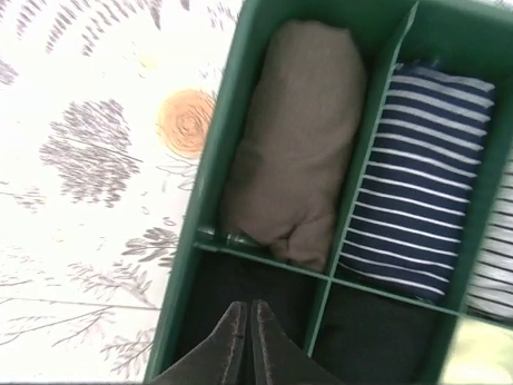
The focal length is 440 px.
Compared with the fingertips, the black fabric near x=375, y=338 sits off to the side by 5.7 centimeters to the right.
Looking down the gripper's axis, the fingertips are behind the navy striped garment near x=402, y=242 by 4.9 centimeters.
To line up with the green divided tray near x=397, y=21, the gripper must shift right.
The separation between the fingertips and the tan-beige fabric near x=293, y=155 measures 7.9 centimeters.
Relative to my fingers, the navy striped garment near x=402, y=242 is on my right.
The forward distance from the fingertips along the gripper's pointing direction to the black fabric near x=375, y=338 is 1.7 centimeters.
Looking down the gripper's axis, the fingertips are behind the green divided tray near x=397, y=21 by 11.0 centimeters.
